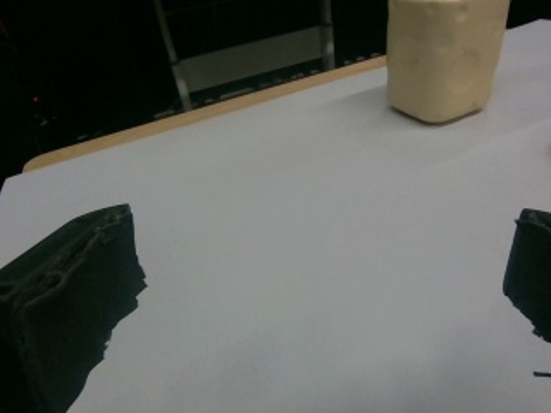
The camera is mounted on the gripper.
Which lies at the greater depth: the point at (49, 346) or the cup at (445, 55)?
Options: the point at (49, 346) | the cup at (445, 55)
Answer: the cup at (445, 55)
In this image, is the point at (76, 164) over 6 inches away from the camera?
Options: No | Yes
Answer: Yes
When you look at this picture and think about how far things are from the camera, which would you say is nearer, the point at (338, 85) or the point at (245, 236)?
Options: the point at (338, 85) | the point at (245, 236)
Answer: the point at (245, 236)
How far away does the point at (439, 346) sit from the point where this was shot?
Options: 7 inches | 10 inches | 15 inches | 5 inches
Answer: 7 inches
